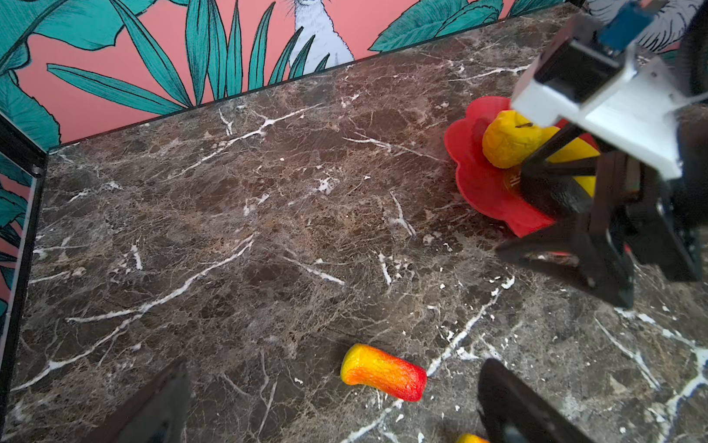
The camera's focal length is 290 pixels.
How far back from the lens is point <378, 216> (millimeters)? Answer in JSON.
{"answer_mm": 408}

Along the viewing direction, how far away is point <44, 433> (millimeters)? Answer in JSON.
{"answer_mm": 277}

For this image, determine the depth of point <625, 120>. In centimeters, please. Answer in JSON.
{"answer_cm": 18.0}

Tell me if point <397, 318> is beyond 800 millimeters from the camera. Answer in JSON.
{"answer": false}

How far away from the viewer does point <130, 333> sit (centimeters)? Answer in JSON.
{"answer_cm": 32.3}

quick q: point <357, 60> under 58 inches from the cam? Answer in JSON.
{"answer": true}

